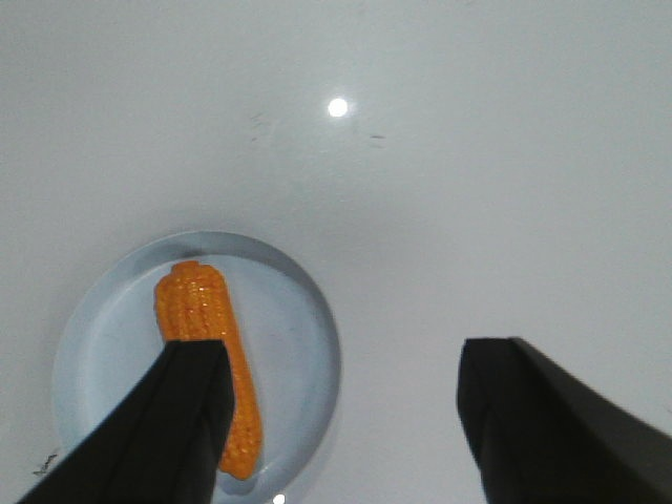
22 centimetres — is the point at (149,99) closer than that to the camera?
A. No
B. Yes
A

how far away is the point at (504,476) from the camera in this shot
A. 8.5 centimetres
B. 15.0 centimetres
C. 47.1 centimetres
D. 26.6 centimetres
A

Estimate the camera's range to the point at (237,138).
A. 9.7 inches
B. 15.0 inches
B

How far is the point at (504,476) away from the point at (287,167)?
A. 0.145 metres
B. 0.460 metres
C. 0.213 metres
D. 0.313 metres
D

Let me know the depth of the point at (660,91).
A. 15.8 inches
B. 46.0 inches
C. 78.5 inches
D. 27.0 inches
A

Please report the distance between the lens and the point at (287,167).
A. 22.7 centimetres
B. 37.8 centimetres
B

